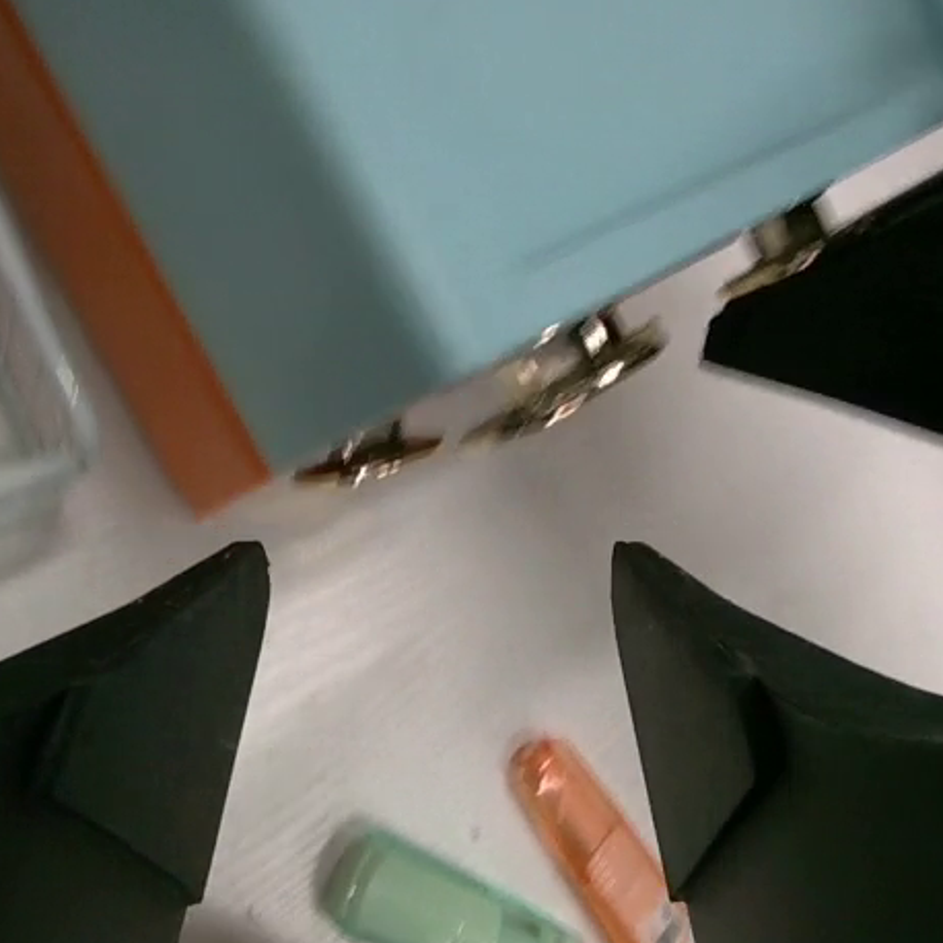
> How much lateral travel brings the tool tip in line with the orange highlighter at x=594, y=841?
Right by 0.046m.
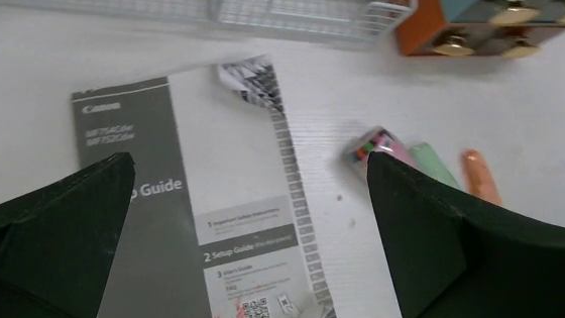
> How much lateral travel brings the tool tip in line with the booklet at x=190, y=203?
Left by 0.058m.
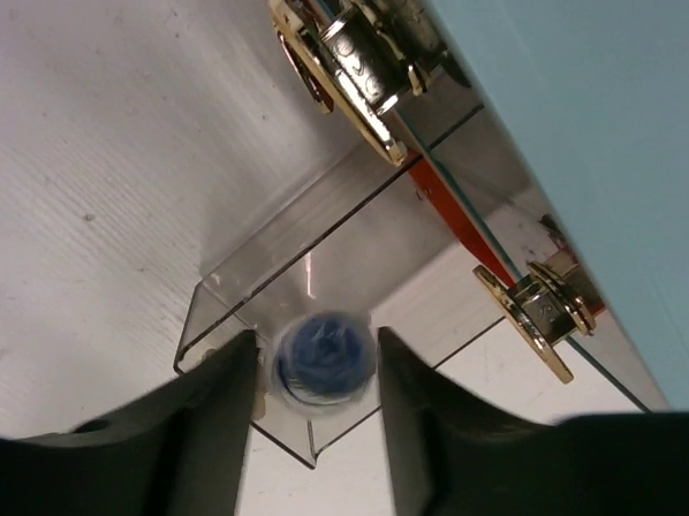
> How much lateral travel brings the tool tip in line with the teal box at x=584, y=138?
Right by 0.043m.
